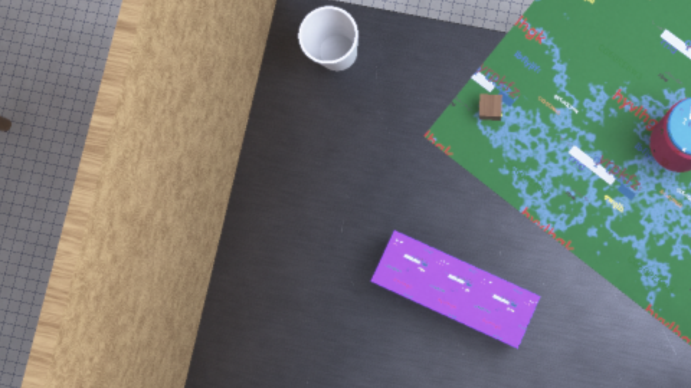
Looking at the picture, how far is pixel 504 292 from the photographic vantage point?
54.85 inches

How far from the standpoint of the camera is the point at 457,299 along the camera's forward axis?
1.400 metres

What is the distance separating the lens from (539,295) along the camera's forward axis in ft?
4.777

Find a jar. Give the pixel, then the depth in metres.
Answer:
(688, 134), 1.313 metres

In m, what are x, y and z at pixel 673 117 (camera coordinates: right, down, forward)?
(0.404, -0.094, 1.318)

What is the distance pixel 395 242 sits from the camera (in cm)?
141.9

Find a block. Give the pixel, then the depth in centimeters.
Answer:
[490, 107], 146.2 centimeters

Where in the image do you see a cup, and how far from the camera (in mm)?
(330, 38), 1531 mm

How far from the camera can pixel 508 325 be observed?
4.552ft

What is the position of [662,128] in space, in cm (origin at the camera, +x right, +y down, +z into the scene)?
(39.8, -8.1, 134.1)

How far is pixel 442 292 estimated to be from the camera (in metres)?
1.403

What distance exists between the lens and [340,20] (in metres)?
1.478

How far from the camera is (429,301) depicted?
1.404 metres

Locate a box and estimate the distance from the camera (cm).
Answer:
(455, 289), 140.2 cm

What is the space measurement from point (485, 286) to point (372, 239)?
182 millimetres
